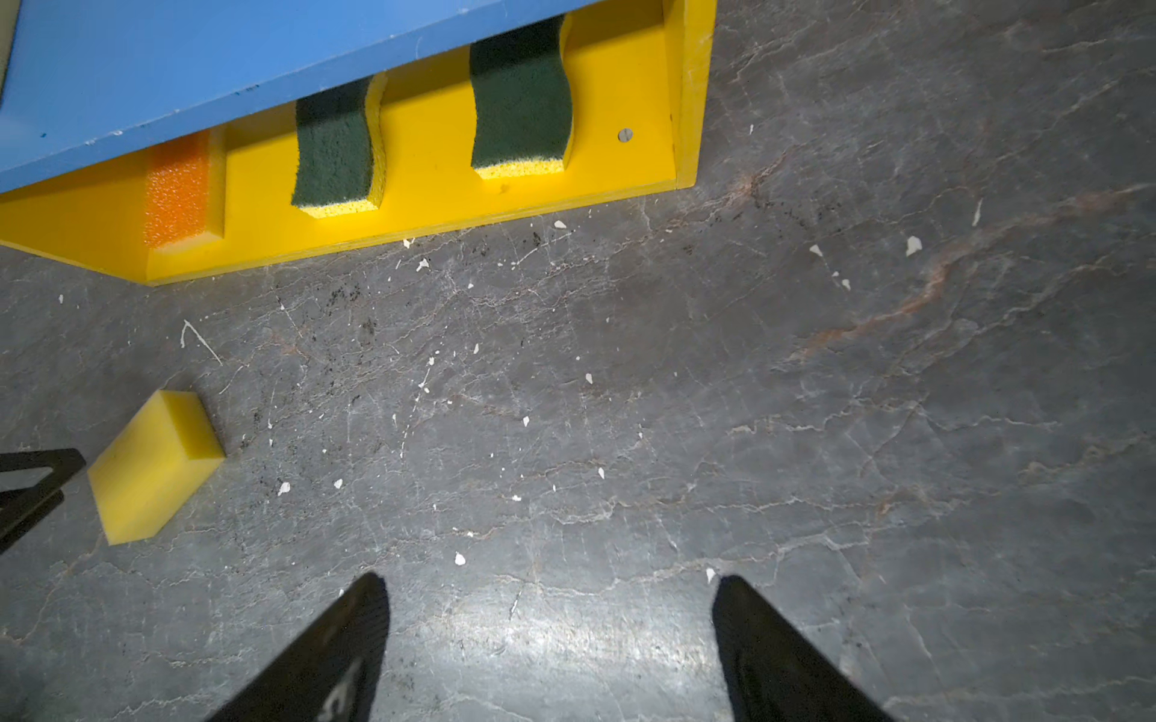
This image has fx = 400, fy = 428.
If this photo were flipped vertically, top to bottom, would the scourer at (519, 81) be on the right or left side of the yellow sponge at (162, 457)? Right.
From the camera's view, the space between the orange sponge at (186, 161) and the scourer lies on which side of the scourer, right or left? Left.
Is the yellow sponge at (162, 457) neither right of the centre nor in the exact middle of the photo? Yes.
